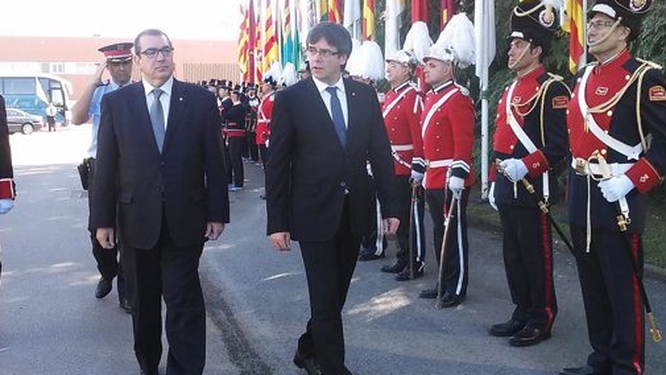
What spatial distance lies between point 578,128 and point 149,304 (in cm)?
264

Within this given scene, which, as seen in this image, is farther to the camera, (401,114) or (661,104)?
(401,114)

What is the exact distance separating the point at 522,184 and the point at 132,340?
292cm

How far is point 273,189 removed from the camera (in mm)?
4016

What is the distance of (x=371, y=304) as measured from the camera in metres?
6.17

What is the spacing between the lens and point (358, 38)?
46.8 ft

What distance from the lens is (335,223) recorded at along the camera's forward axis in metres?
4.00

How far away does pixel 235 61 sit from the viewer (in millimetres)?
72283

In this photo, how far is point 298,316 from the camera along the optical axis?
5786 millimetres

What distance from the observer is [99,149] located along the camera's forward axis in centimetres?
420

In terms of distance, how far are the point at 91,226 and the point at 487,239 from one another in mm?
5591

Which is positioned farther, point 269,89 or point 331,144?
point 269,89

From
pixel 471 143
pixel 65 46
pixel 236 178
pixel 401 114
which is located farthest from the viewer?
pixel 65 46

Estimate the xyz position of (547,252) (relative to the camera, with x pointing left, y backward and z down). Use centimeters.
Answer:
(-144, -499, 44)

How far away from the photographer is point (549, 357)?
4.85 metres

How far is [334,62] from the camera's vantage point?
160 inches

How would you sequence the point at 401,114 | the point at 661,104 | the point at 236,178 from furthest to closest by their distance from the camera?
1. the point at 236,178
2. the point at 401,114
3. the point at 661,104

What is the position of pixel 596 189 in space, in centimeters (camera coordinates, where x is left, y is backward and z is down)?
(-145, -407, 1)

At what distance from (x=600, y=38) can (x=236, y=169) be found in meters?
11.1

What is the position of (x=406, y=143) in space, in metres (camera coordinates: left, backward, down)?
(-0.71, -7.20, -0.43)

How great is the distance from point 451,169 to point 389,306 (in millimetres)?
1243

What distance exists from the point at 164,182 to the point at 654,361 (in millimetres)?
3236

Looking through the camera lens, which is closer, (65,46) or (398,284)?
(398,284)
